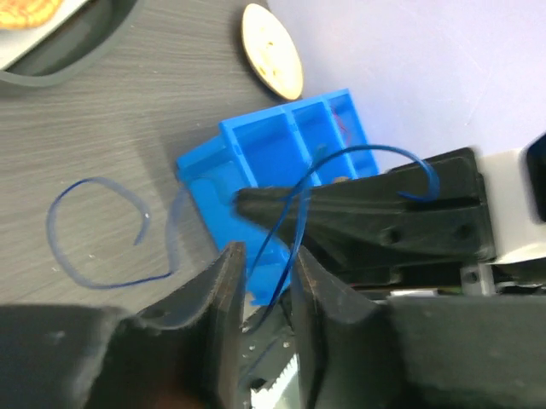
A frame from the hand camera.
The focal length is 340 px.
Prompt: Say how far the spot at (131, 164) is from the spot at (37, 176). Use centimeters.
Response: 10.1 cm.

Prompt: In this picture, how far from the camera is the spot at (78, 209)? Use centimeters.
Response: 33.5 cm.

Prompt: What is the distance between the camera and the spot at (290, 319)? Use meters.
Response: 0.542 m.

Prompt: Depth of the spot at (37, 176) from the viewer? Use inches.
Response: 12.3 in.

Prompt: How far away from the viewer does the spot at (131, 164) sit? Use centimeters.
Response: 39.5 cm.

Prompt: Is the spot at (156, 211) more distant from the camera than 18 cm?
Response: Yes.

